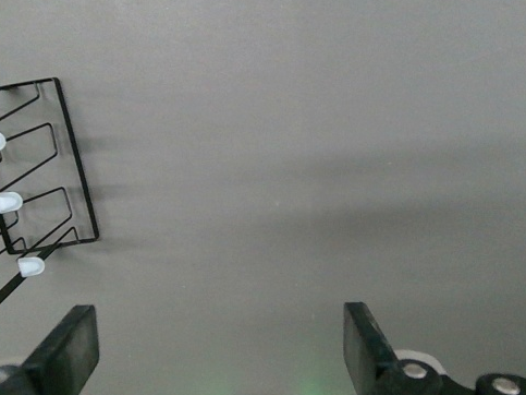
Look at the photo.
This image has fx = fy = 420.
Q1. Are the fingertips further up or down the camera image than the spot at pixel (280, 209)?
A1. Down.

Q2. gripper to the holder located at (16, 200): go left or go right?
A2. Left.

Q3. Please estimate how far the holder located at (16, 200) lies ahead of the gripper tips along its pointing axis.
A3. 0.333 m.

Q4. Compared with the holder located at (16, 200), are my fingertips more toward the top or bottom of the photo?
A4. Bottom.

